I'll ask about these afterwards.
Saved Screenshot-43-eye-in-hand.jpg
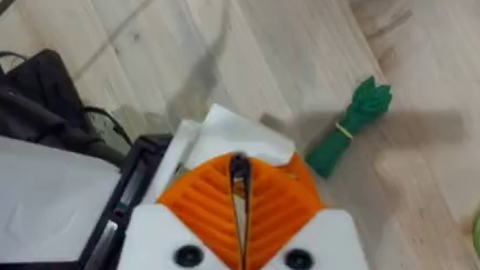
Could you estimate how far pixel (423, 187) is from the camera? 0.377 m
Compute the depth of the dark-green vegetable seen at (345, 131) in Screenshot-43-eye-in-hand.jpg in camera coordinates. 0.365 m
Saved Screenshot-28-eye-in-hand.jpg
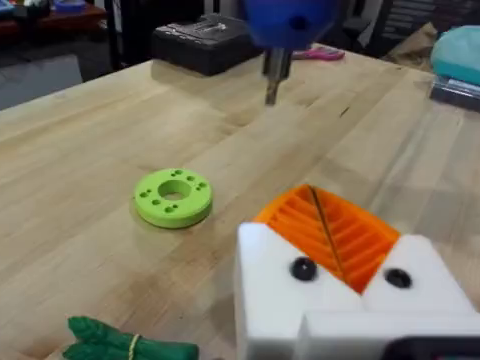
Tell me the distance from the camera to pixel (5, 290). 0.314 m
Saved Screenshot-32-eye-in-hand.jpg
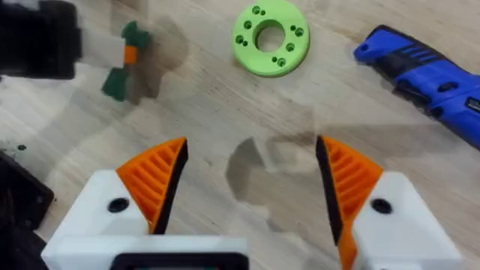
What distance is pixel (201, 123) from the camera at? 0.354 m
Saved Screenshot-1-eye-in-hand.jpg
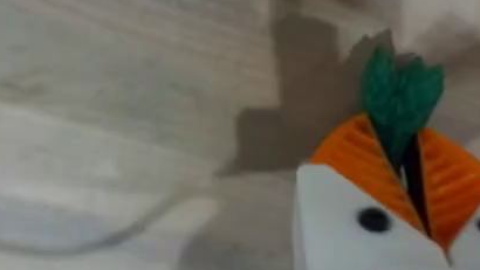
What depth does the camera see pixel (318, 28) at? 0.184 m
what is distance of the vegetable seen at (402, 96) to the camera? 0.182 m
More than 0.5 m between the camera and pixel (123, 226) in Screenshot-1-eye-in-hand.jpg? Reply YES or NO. NO
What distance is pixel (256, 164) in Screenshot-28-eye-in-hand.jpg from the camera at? 0.508 m
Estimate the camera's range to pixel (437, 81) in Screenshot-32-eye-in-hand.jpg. 0.254 m
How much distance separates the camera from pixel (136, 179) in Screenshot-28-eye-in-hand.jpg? 0.456 m
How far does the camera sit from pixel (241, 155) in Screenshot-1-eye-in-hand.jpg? 0.211 m
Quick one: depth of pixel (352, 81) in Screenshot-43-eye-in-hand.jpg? 0.386 m
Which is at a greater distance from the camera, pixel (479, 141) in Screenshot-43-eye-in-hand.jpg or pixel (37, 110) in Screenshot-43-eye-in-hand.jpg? pixel (479, 141) in Screenshot-43-eye-in-hand.jpg
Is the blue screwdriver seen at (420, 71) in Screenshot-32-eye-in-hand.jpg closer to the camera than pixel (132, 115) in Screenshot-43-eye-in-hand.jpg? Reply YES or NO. YES
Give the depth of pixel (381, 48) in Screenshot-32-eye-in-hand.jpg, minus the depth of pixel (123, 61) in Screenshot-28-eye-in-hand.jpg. -2.514 m
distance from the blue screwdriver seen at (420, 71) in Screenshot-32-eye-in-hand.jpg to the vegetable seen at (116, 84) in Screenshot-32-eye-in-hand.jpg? 0.337 m
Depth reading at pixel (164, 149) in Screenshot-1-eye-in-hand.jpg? 0.207 m
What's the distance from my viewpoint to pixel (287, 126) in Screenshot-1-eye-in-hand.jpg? 0.206 m
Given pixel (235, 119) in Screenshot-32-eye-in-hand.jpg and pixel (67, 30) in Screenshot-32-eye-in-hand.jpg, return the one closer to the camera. pixel (67, 30) in Screenshot-32-eye-in-hand.jpg
